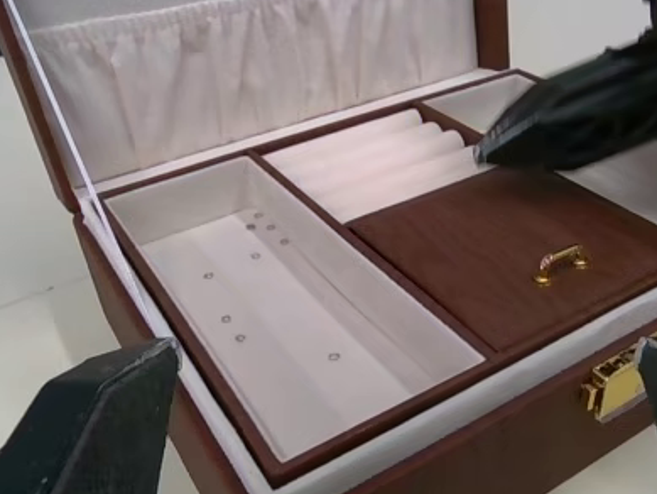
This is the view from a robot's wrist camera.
The camera sees the tray at <487, 256> at a depth of 21.2 cm.
In this photo, of the spot at pixel <151, 369> and the spot at pixel <127, 46>, the one closer to the camera is the spot at pixel <151, 369>.
The distance from the spot at pixel <409, 251> to the tray at <487, 256> is 2.5 cm.
Between the spot at pixel <36, 432> and the spot at pixel <409, 251>, the one lying at greater depth is the spot at pixel <409, 251>.
